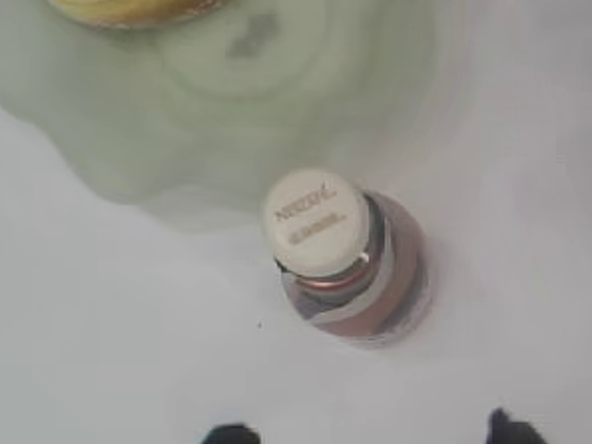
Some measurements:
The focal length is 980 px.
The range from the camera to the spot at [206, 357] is 45.8 centimetres.
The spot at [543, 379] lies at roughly 42.5 centimetres from the camera.
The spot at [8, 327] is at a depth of 48.1 centimetres.
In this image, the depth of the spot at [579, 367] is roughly 42.3 centimetres.
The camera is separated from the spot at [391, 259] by 33.4 centimetres.
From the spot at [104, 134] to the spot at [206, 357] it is 11.2 centimetres.
